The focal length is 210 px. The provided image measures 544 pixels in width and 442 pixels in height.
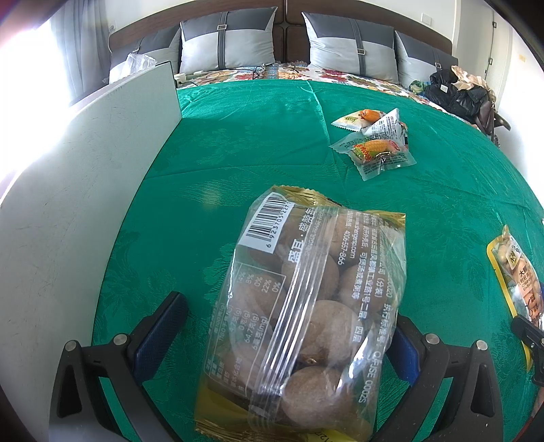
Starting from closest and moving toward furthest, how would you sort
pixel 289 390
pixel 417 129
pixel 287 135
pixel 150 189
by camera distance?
1. pixel 289 390
2. pixel 150 189
3. pixel 287 135
4. pixel 417 129

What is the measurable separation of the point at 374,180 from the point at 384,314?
5.48 inches

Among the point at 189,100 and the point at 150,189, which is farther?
the point at 189,100

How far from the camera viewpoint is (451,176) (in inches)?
7.26

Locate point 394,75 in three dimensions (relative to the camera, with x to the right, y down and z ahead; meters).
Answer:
(0.710, -0.936, 0.817)

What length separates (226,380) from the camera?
0.062 metres

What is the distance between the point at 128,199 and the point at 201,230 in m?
0.086

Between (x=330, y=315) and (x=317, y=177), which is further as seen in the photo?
(x=317, y=177)

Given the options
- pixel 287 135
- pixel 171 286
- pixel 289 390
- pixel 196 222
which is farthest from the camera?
pixel 287 135

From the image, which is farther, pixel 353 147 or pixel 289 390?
pixel 353 147

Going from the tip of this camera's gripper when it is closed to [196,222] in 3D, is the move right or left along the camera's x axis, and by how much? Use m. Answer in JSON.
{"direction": "left", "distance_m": 0.056}

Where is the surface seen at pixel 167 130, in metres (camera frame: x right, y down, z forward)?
(-0.137, -0.132, 0.219)

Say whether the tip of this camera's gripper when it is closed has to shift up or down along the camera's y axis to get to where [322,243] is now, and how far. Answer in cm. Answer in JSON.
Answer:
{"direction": "up", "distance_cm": 3.1}

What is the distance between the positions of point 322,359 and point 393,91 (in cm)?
108.8

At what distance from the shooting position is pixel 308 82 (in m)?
0.375

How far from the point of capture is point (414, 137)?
9.34 inches

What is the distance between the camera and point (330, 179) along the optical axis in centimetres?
16.9

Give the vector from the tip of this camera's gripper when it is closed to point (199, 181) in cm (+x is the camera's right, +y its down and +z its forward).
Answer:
(-6.5, -8.0, 3.9)

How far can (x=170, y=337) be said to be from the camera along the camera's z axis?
8.5 centimetres

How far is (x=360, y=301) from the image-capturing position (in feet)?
0.224

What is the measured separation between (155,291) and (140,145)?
14.9cm

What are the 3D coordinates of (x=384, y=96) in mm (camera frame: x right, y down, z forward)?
(257, -323, 364)

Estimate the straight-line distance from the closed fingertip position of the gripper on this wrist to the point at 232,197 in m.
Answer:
0.075

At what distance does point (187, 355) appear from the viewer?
0.091m

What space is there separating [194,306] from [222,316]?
4.3cm

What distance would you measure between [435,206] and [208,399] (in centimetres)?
21.9

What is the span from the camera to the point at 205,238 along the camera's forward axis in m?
0.135
